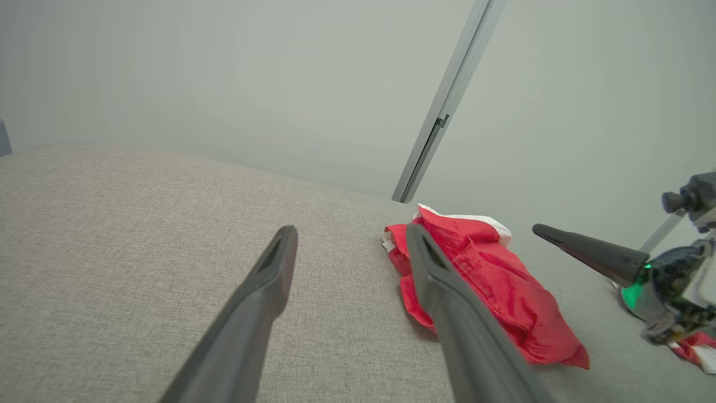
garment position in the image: (491, 280)
